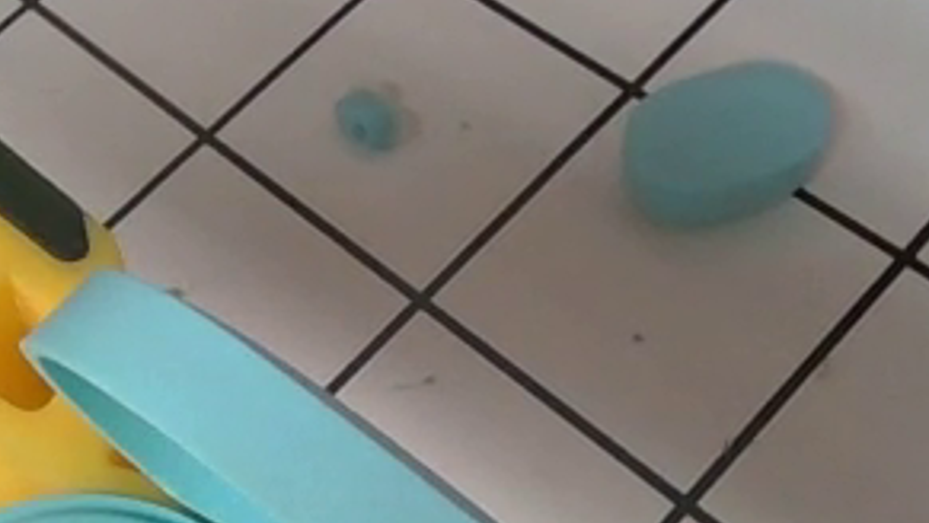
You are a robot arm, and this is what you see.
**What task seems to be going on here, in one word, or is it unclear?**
Unclear

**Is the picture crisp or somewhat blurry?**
Somewhat blurry

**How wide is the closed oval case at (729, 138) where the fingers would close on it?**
Around 45 mm, I'd say.

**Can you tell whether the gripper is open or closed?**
No, not enough is visible

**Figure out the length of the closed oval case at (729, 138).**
I'd say 63 mm.

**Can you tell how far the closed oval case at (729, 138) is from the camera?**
The depth is 366 mm.

